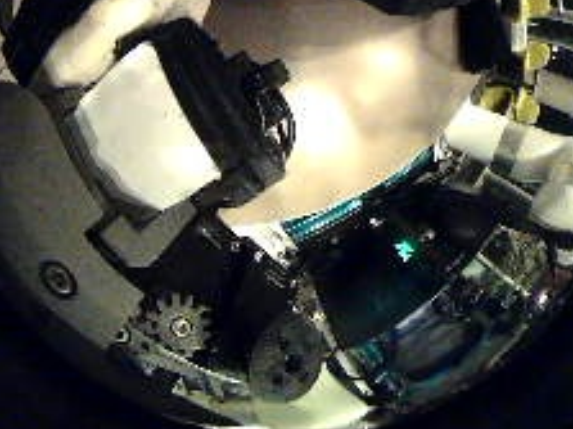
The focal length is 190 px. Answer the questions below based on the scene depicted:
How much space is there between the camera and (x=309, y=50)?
8.9 centimetres

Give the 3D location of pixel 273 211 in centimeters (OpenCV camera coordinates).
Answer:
(-1.1, -0.2, 18.9)

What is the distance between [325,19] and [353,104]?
0.070 meters

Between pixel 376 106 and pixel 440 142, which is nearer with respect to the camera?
pixel 376 106

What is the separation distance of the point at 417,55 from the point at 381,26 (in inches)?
2.23

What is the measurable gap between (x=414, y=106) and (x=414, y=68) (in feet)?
0.137

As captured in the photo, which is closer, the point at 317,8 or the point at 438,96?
the point at 317,8

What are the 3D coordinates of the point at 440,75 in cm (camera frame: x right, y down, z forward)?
(17.6, -12.1, 14.1)

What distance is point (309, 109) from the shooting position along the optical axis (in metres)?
0.122

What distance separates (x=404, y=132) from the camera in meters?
0.175

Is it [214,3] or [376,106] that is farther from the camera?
[376,106]

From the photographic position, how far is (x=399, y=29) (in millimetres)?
91

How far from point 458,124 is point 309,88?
0.341 metres

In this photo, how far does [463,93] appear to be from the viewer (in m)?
0.179

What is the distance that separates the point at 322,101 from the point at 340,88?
0.017m

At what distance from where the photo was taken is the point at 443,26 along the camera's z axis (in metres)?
0.098

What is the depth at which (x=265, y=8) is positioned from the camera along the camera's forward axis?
0.063 meters

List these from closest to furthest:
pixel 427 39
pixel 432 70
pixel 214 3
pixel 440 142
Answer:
pixel 214 3 < pixel 427 39 < pixel 432 70 < pixel 440 142

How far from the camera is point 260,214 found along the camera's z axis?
0.186 meters

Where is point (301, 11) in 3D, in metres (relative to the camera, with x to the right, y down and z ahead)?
(0.010, -0.111, 0.068)

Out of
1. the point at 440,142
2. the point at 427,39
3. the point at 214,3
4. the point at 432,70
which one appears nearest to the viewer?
the point at 214,3

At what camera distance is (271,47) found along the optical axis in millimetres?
82

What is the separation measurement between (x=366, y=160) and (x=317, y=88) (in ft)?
0.312
